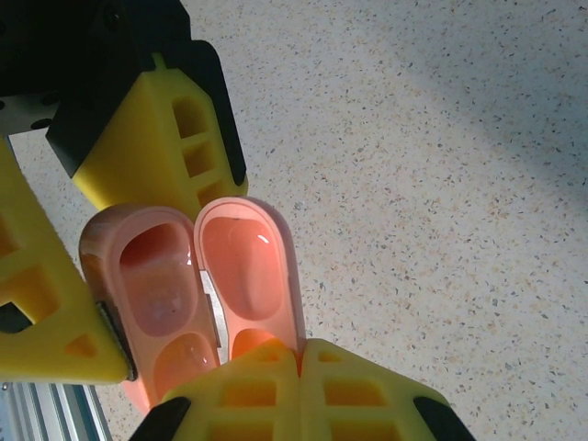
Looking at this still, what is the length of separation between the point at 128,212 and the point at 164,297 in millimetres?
25

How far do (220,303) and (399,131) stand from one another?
0.800 feet

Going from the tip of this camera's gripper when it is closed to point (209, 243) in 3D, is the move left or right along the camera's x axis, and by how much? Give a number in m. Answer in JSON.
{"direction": "left", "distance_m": 0.023}

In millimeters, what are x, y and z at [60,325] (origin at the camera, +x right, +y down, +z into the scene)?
(-49, 21, 75)

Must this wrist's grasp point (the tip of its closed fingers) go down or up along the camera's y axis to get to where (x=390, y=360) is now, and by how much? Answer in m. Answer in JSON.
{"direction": "down", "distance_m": 0.063}

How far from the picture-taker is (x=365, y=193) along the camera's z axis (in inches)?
11.58

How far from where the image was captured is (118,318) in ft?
0.278

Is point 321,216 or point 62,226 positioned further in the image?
point 62,226

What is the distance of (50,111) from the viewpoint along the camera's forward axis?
0.114 m

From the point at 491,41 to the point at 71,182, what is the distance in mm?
491

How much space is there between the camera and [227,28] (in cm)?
41.0

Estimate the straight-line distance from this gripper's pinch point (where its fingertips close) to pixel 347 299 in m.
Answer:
0.192

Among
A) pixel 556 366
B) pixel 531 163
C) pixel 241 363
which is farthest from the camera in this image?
pixel 531 163

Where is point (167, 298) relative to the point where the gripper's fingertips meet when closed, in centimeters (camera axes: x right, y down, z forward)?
(-3.6, -1.5, 0.3)

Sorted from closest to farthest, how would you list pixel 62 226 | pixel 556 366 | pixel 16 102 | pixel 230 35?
1. pixel 16 102
2. pixel 556 366
3. pixel 230 35
4. pixel 62 226

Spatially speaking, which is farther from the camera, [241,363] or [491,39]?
[491,39]

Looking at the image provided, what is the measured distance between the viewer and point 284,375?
7.1 centimetres

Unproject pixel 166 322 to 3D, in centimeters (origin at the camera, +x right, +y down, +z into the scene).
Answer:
(-3.4, 2.6, 9.6)

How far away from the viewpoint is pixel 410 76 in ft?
0.991

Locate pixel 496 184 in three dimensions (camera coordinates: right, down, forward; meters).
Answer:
(0.144, -0.029, 0.255)

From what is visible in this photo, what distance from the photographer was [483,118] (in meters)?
0.269

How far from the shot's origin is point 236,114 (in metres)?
0.373

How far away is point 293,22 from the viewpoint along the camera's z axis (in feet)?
1.214

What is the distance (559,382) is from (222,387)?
0.773ft

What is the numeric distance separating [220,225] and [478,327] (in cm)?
21.8

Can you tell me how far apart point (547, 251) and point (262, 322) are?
0.739ft

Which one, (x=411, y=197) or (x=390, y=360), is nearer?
(x=390, y=360)
